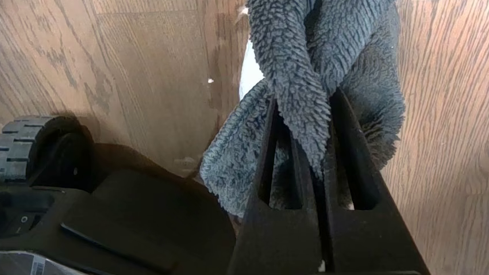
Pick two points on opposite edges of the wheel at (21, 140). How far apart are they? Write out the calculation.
Physical size ≈ 6.3 cm
Endpoints: (7, 124), (40, 162)
Size in pixels = √((40 − 7)² + (162 − 124)²) = 50 px
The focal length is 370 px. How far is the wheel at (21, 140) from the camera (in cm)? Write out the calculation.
Depth = focal length × physical size ÷ size in pixels = 370 × 6.3 ÷ 50 = 46.6 cm
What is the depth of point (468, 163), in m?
0.560
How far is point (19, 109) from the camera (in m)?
0.529
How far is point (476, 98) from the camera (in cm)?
50.5
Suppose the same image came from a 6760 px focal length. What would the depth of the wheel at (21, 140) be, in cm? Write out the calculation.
Depth = focal length × physical size ÷ size in pixels = 6760 × 6.3 ÷ 50 = 851.8 cm
